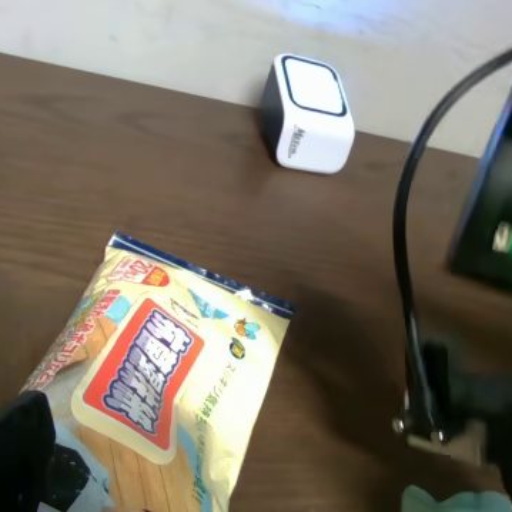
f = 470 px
Input: In order to align with the yellow snack packet, should the arm translate left or right?
Output: Left for the yellow snack packet.
Input: fingertips to the yellow snack packet, forward component along the approach axis only?
Output: Roughly 10.3 cm.
